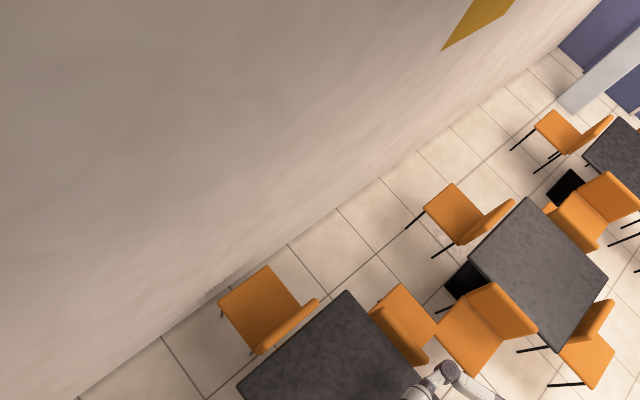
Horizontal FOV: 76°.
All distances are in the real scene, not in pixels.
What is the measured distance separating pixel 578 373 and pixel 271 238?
2566 millimetres

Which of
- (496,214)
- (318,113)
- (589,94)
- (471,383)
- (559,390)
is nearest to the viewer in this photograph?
(318,113)

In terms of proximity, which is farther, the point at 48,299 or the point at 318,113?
the point at 318,113

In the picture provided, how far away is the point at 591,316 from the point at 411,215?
1632 millimetres

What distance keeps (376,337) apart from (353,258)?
1.10m

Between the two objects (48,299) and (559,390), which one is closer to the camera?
(48,299)

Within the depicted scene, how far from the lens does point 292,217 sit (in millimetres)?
2889

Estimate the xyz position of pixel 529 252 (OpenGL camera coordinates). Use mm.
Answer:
(1626, -407, -3191)

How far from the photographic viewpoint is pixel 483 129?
4769 millimetres

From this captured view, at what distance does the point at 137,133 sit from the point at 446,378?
6.765 feet

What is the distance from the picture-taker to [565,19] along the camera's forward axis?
4372mm

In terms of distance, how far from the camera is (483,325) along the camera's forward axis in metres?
3.13

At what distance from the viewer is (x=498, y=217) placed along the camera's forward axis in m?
3.16

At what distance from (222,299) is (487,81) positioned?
127.29 inches

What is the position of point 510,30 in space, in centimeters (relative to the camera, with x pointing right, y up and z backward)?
(136.3, 121.3, -294.2)

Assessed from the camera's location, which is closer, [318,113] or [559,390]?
[318,113]

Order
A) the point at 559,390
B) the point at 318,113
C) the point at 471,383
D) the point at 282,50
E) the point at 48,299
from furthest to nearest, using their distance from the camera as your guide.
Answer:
1. the point at 559,390
2. the point at 471,383
3. the point at 318,113
4. the point at 48,299
5. the point at 282,50

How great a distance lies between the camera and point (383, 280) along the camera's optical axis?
3616 mm

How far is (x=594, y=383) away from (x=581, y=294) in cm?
69.0

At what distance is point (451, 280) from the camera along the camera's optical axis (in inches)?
147.17

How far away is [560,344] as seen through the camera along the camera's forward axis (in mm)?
2901

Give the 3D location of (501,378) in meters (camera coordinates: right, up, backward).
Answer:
(1.538, -1.513, -3.485)

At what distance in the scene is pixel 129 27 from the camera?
0.74 m
